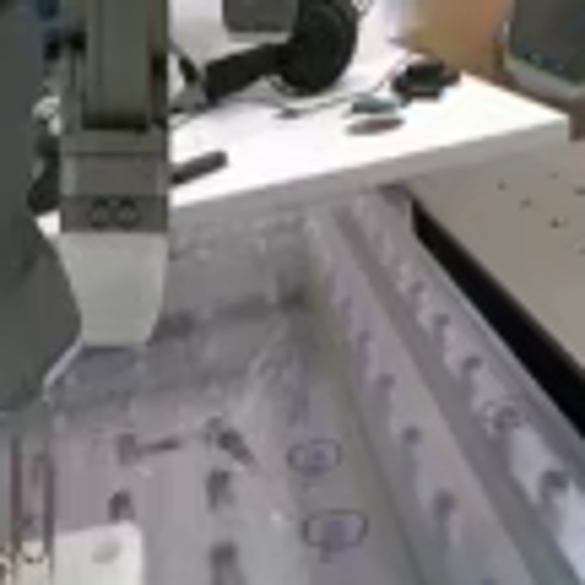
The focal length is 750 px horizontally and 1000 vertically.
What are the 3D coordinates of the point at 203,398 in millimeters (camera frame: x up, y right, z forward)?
(-24, -27, 223)

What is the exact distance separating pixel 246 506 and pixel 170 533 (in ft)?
0.061

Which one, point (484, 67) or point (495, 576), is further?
point (484, 67)

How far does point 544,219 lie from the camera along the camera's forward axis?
1.007 ft

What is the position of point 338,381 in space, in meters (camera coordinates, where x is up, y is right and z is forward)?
(-0.020, 0.013, 0.221)

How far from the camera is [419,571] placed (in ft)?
0.510

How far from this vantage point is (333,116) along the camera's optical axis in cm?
82.5

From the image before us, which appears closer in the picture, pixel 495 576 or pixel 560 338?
pixel 495 576

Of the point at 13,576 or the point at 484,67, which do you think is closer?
the point at 13,576

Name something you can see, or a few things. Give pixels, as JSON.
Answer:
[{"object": "paper clip", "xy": [51, 501]}]

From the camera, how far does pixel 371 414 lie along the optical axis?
0.205 meters

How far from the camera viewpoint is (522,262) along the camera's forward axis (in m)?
0.275

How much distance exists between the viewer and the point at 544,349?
233 mm

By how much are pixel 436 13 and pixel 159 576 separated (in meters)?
2.543

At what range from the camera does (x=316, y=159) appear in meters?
0.693

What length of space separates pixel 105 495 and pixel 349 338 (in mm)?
90

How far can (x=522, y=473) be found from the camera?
0.176 m

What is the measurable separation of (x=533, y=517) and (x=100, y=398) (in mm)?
131
